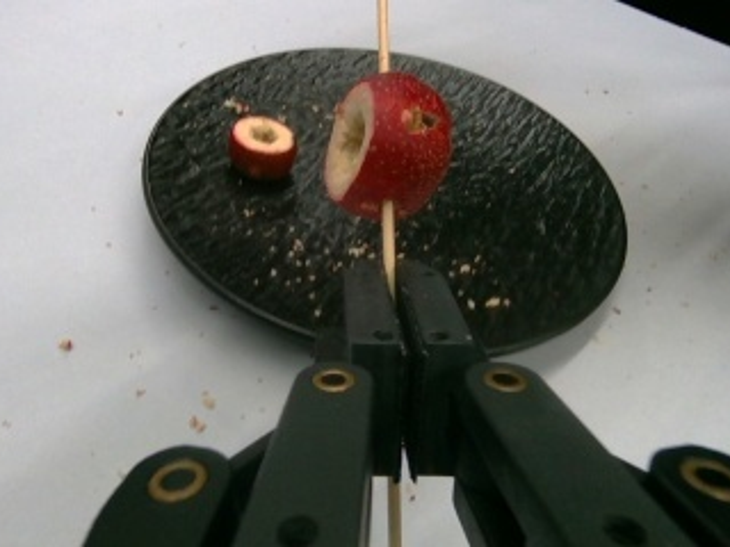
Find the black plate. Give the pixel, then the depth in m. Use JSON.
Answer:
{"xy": [537, 226], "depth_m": 0.221}

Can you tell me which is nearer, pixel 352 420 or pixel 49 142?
pixel 352 420

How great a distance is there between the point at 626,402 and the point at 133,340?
0.579ft

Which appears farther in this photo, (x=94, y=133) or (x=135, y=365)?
(x=94, y=133)

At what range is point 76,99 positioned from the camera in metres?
0.255

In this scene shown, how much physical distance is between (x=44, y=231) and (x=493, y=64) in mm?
306

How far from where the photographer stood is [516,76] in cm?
34.9

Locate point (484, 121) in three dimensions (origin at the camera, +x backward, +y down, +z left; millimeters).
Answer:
(-270, -82, -64)

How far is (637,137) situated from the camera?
1.036 feet

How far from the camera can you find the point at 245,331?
0.581 ft

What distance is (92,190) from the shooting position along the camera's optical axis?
212 millimetres

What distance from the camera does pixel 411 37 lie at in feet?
1.202

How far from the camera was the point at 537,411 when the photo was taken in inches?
2.46

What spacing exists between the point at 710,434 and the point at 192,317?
18.8cm

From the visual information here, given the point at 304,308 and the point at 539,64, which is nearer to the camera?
the point at 304,308

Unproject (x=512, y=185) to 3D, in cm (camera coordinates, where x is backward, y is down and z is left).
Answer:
(-24.2, -4.2, -7.0)

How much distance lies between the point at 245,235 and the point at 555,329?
0.116 meters

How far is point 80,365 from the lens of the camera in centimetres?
15.8
